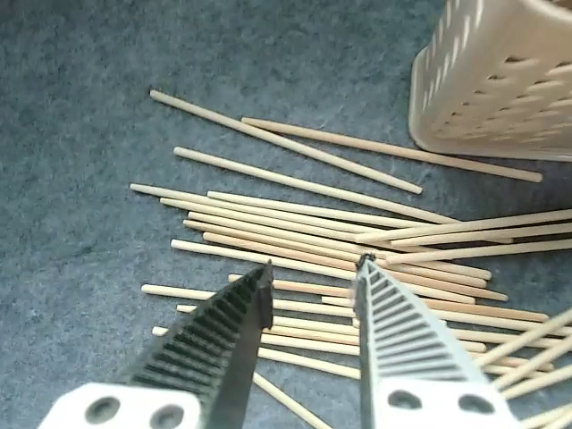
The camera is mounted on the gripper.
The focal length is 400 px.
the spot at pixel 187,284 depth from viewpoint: 26.8 cm
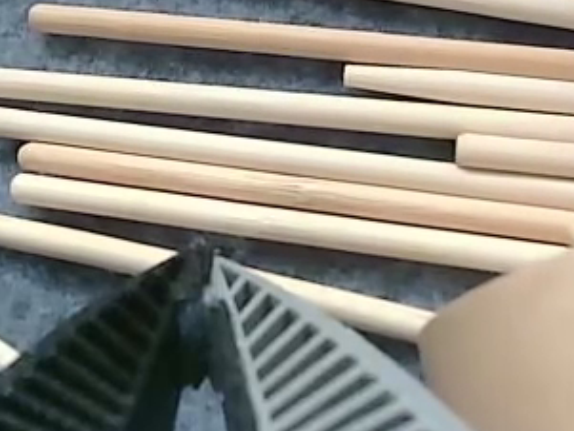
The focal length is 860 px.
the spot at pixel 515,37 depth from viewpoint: 15.3 cm
